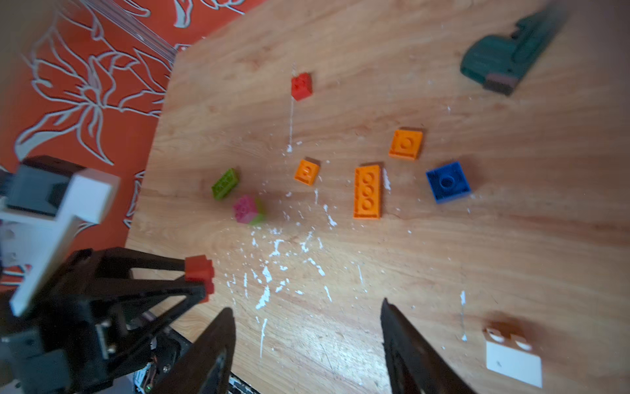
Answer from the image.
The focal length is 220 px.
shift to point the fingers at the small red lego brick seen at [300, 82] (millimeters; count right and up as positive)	[-17, 75]
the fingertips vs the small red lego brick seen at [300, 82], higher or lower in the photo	lower
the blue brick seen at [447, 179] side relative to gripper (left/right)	right
